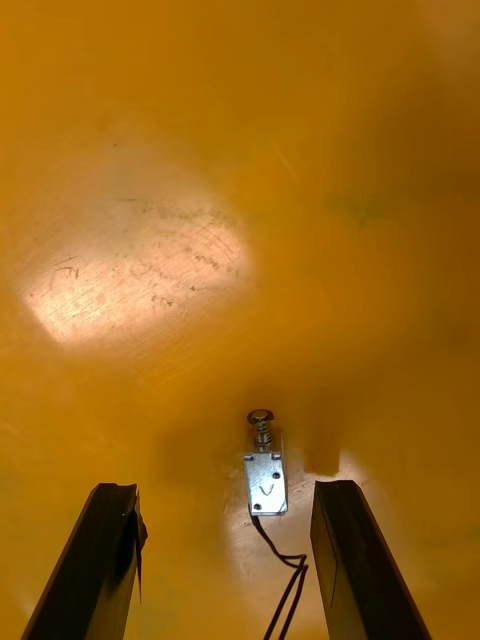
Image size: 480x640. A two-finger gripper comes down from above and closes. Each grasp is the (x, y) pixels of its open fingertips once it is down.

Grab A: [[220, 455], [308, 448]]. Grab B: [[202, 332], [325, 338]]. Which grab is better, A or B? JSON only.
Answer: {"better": "A", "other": "misses"}

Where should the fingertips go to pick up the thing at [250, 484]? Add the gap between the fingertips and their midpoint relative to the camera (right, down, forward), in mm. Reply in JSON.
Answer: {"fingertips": [[208, 450], [323, 451]], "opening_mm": 32, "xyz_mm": [10, 40, 110]}

